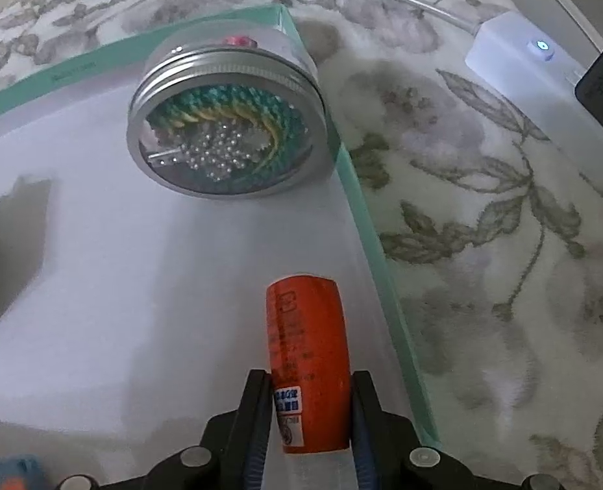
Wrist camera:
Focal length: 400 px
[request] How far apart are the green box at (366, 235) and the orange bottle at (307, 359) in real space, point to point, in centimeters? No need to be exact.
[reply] 5cm
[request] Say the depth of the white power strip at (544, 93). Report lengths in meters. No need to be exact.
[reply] 0.17m
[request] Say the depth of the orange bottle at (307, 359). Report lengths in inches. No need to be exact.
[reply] 4in
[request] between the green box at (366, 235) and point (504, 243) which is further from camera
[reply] point (504, 243)
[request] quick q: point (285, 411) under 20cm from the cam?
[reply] yep
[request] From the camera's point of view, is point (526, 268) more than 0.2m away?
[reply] nope
